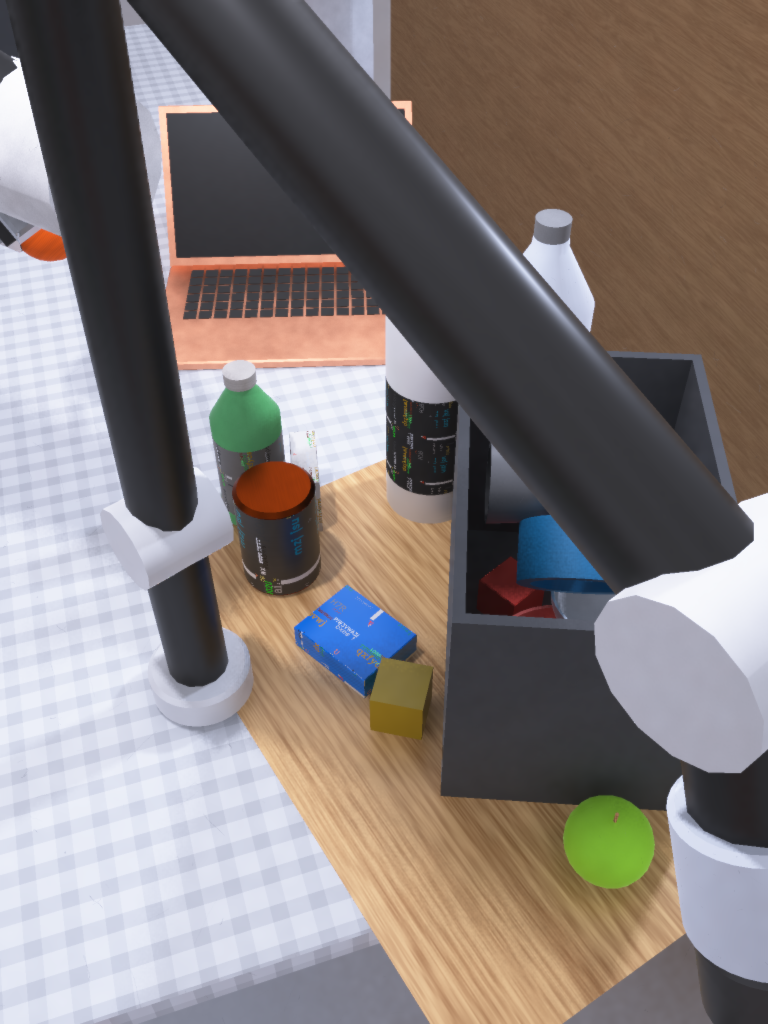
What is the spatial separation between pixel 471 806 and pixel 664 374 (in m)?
0.39

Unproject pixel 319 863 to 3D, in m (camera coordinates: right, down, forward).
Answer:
(-0.049, 0.266, 0.760)

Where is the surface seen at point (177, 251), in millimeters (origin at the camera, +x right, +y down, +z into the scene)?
(-273, -344, 1327)

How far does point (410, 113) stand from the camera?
50.86 inches

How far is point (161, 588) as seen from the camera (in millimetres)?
743

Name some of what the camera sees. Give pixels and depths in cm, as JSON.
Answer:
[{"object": "can", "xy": [277, 527], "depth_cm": 87.5}, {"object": "cube", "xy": [505, 592], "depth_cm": 88.7}]

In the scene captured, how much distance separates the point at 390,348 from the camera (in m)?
0.89

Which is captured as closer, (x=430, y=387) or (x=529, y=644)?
(x=529, y=644)

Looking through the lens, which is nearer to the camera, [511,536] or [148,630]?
[148,630]

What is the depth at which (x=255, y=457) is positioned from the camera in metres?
0.94

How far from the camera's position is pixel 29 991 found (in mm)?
696

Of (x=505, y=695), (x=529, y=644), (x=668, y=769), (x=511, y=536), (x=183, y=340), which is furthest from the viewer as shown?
(x=183, y=340)

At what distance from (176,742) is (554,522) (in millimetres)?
361

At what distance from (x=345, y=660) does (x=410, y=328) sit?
0.55 m

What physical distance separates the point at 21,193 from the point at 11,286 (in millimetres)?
769

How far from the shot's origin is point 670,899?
73.8cm

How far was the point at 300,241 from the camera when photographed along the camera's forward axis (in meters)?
1.33

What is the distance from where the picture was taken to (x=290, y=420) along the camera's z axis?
1.12m
